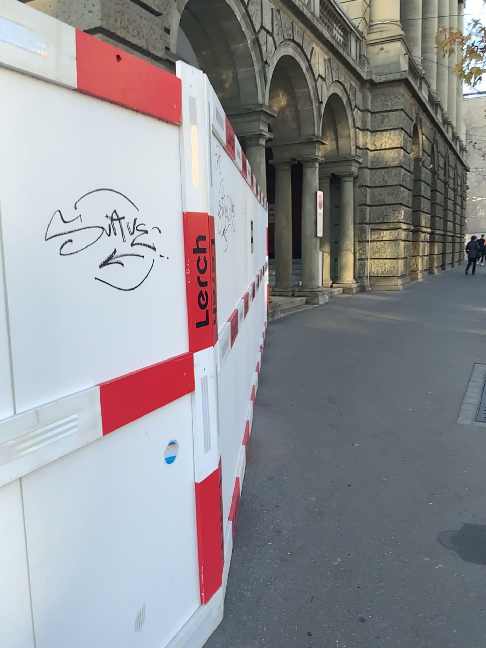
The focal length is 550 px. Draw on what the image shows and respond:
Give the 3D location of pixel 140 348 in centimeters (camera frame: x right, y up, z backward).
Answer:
(-32, -8, -170)

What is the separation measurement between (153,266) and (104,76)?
0.57 meters

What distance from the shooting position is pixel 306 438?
4183 mm

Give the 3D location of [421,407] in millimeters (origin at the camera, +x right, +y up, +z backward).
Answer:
(1574, -733, -4825)

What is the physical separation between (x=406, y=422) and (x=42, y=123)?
387 centimetres

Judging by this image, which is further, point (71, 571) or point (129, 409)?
point (129, 409)

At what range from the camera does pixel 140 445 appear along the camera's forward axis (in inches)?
68.6

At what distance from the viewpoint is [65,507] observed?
4.77ft

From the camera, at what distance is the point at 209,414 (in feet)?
6.90

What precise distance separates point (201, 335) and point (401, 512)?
1.76 m

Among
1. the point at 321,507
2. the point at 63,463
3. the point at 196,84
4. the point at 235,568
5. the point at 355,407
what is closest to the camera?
the point at 63,463

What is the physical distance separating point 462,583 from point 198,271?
181 centimetres

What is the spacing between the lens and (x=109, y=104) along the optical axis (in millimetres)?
1524

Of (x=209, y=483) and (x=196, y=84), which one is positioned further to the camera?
(x=209, y=483)

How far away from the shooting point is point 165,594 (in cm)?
191

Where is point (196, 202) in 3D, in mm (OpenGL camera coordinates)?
(-173, 453, -2032)

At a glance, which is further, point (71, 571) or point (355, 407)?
point (355, 407)

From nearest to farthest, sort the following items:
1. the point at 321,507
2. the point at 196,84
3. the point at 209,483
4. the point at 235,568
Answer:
the point at 196,84, the point at 209,483, the point at 235,568, the point at 321,507

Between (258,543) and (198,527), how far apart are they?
81 centimetres

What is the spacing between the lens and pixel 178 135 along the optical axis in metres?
1.83

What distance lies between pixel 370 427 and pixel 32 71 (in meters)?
3.74

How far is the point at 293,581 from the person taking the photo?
2468 mm

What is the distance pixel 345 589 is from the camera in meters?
2.41
